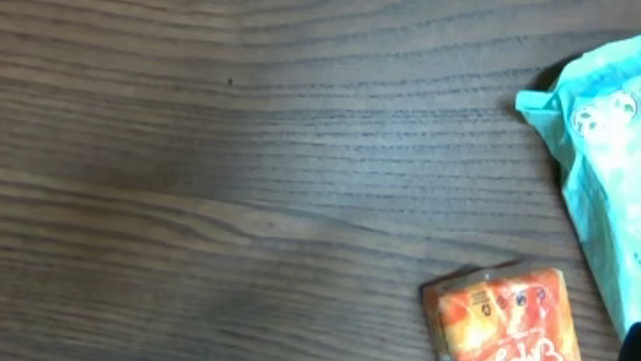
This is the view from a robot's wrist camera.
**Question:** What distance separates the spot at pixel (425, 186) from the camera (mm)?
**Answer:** Somewhere near 259 mm.

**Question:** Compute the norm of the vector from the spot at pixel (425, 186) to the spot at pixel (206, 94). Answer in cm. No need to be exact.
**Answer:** 11 cm

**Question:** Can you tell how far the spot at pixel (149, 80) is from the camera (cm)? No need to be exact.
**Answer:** Somewhere near 25 cm.

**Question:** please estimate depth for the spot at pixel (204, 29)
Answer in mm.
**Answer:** Around 250 mm.

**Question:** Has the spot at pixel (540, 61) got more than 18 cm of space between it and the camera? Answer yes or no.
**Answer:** yes

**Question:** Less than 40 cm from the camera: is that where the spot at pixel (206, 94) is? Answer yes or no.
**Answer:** yes

